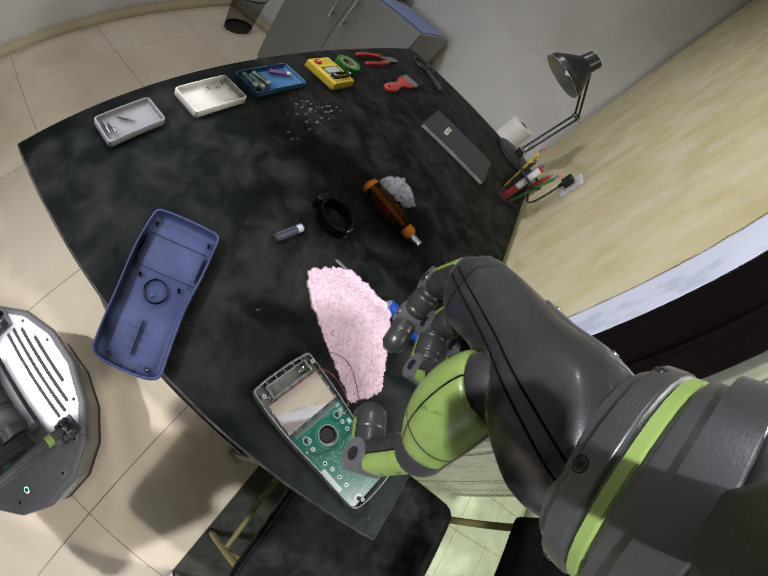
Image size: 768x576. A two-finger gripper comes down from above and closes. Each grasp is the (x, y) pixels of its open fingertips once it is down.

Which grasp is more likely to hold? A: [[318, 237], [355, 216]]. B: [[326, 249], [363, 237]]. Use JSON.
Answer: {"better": "A", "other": "slips"}

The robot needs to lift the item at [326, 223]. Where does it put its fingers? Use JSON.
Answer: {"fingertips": [[303, 216], [360, 226]]}

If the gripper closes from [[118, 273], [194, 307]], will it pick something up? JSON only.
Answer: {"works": true}

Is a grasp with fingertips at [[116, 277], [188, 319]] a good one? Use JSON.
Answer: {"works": true}

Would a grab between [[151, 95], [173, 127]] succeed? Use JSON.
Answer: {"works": false, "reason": "slips"}

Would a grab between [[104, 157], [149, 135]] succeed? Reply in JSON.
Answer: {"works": false, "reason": "misses"}

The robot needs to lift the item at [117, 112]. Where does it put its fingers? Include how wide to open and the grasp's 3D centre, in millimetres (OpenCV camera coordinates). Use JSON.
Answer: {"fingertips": [[95, 138], [141, 121]], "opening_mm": 71, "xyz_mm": [-345, -206, 310]}

